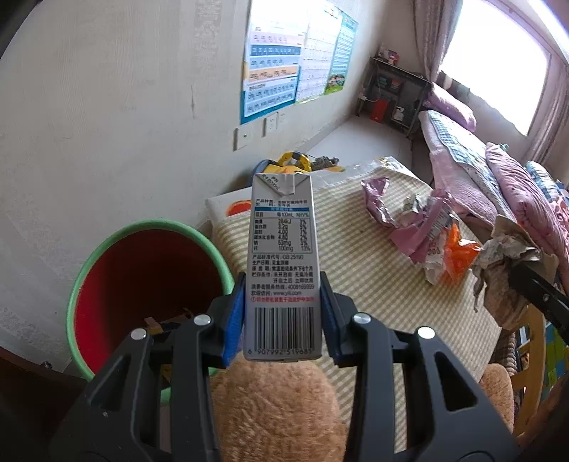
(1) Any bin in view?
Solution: Yes.
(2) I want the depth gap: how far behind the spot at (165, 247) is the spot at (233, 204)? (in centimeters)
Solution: 7.0 centimetres.
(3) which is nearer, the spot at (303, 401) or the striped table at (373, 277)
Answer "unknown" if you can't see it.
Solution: The spot at (303, 401).
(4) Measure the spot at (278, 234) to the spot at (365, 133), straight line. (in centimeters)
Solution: 205.7 centimetres.
